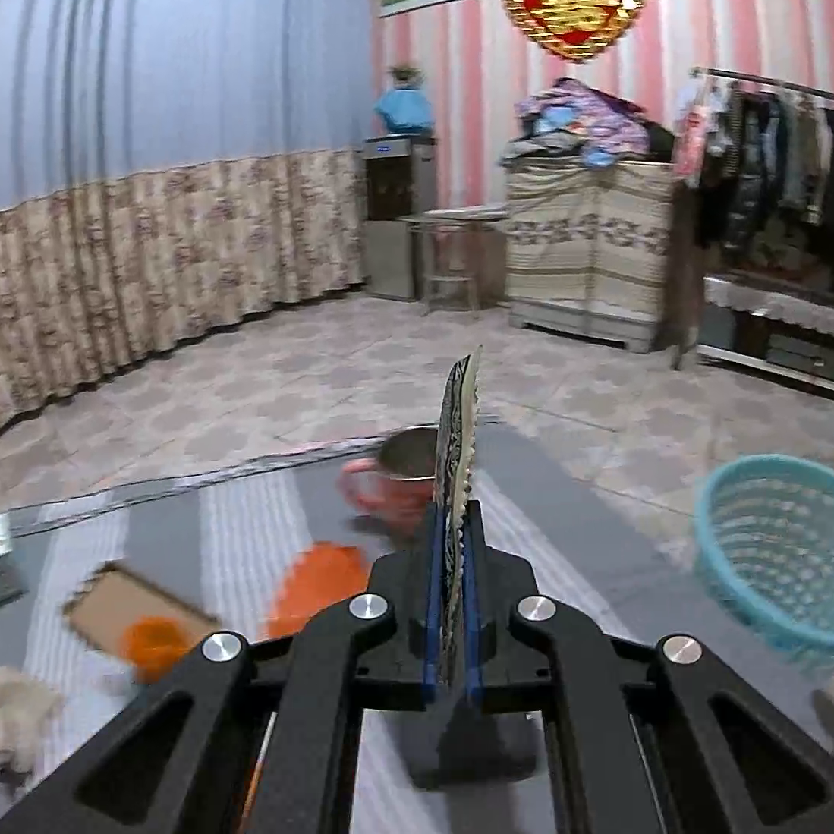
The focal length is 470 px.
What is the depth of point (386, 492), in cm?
34.2
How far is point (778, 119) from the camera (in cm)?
125.6
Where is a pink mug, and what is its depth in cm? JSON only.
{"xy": [398, 489], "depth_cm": 33.4}
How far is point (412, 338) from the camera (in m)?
2.224
